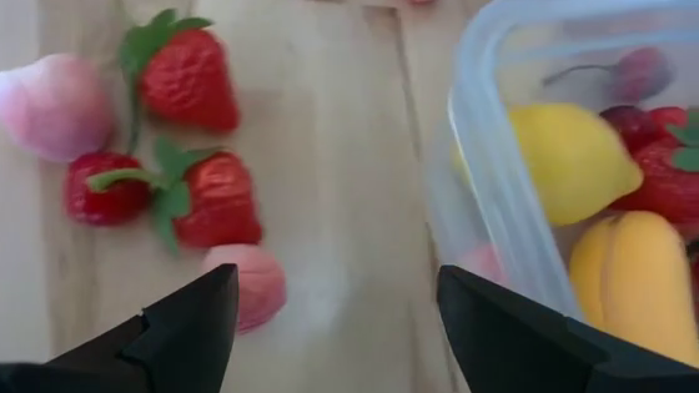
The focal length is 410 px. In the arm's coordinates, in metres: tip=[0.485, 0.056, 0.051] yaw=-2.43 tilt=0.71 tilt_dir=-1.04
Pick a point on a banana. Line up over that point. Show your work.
Banana: pixel (628, 265)
Spot straight below the gripper: (317, 298)
Gap right in the image ≈ 0.094 m
Gap up in the image ≈ 0.007 m
Image right, in the arm's axes = (cos(yaw), sin(yaw)) = (cos(-2.43), sin(-2.43)) = (-0.757, -0.653)
Image up, in the arm's axes = (-sin(yaw), cos(yaw)) = (0.653, -0.757)
Move = gap right · image right + gap up · image up = 0.094 · (-0.757, -0.653) + 0.007 · (0.653, -0.757) = (-0.067, -0.067) m
Goal = tip + move = (0.485, 0.056) + (-0.067, -0.067) = (0.418, -0.011) m
Length of the move = √((-0.067)² + (-0.067)²) = 0.095 m
Lined up before moving (within 0.02 m)? 0.095 ≥ 0.02, so no
